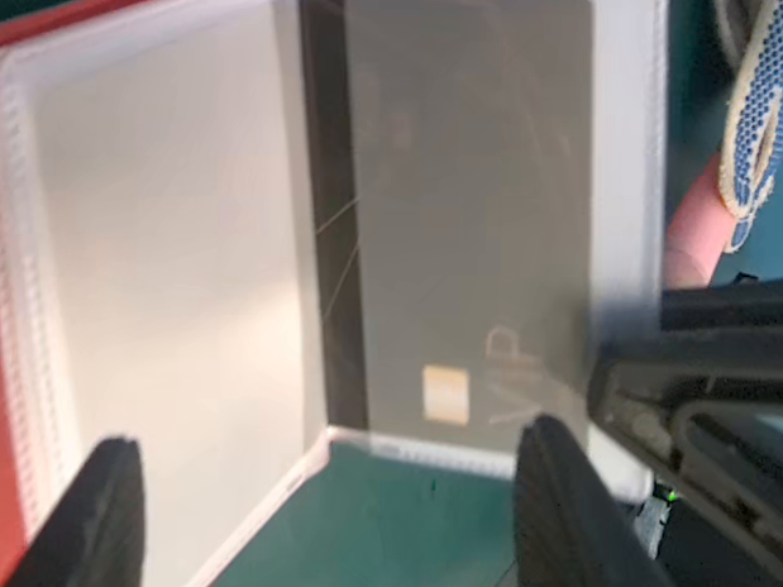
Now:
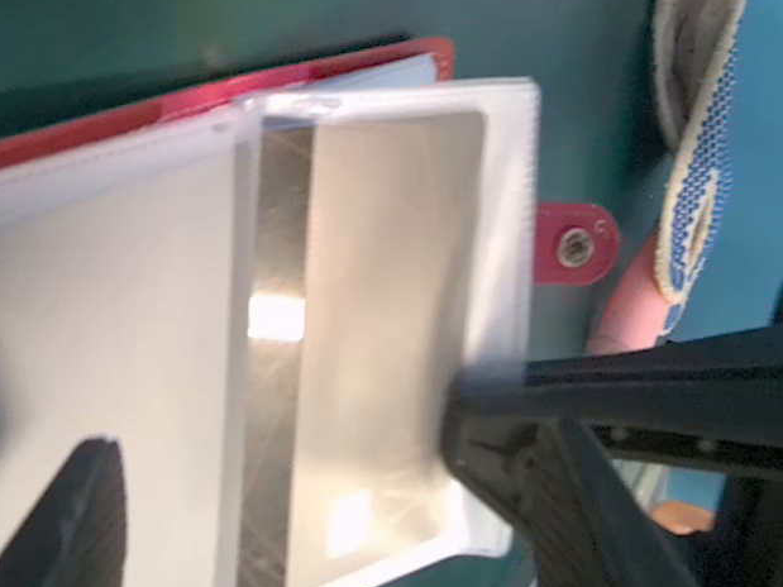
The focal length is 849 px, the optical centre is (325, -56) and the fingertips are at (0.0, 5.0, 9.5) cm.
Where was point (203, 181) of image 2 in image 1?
[246, 39]
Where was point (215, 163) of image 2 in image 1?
[255, 21]
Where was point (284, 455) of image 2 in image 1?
[352, 299]
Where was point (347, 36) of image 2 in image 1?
out of view
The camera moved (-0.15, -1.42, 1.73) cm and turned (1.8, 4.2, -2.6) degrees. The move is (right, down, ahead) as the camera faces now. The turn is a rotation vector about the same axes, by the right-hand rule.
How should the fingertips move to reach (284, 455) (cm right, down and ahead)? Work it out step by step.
Same point in image 1: (352, 299)
Lens distortion: small
Corrected for the turn = (352, 299) rotated by (-1.8, -4.2, 2.6) degrees = (273, 331)
Disparity in y = 331 - 455 = -124 px
Pixels from centre = 331 - (-56) = 387 px
Depth = (focal length * move down - pixels from centre * move ahead) / disparity = (849 * (-1.42) - 387 * 1.73) / (-124) = (-1205.58 - 669.51) / (-124) = -1875.09 / (-124) = 15.1 cm
Right of the camera ~ -0.7 cm
Down from the camera ~ 8.4 cm
Offset = (right, down, depth) - fingertips = (-0.7, 8.4, 15.1) - (0.0, 5.0, 9.5) = (-0.7, 3.4, 5.6) cm
Would the fingertips close on that exact spot? no
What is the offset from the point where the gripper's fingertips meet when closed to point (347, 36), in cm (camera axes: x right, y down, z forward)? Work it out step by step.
Same point in image 1: out of view, so can't triangulate
Estimated depth ~ 17.5 cm
Right of the camera = (x - centre x) * depth / focal length = (347 - 325) * 17.5 / 849 = 0.5 cm
Down from the camera = (y - centre y) * depth / focal length = (36 - (-56)) * 17.5 / 849 = 1.9 cm
Offset = (right, down, depth) - fingertips = (0.5, 1.9, 17.5) - (0.0, 5.0, 9.5) = (0.5, -3.1, 8.0) cm
Would the fingertips close on that exact spot? no
